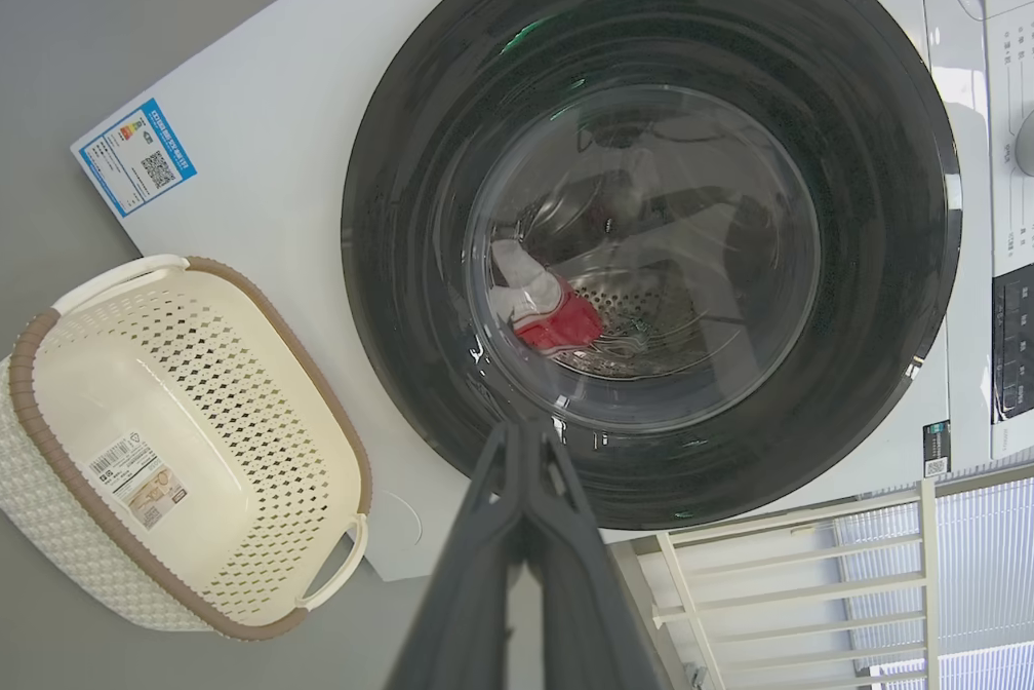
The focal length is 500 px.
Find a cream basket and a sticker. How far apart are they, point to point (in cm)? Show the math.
Cream basket: pixel (162, 451), depth ≈ 45.5 cm
Sticker: pixel (140, 165), depth ≈ 41.7 cm
Gap in the image plane ≈ 25.4 cm
Depth gap = 45.5 - 41.7 = 3.8 cm
Straight-line distance = sqrt(gap in the image plane^2 + depth gap^2) = sqrt(25.4^2 + 3.8^2) = 25.7 cm
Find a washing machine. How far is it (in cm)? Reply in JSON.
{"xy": [677, 222], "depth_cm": 41.8}
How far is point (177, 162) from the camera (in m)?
0.41
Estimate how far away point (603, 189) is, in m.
0.42
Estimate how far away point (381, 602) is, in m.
0.65
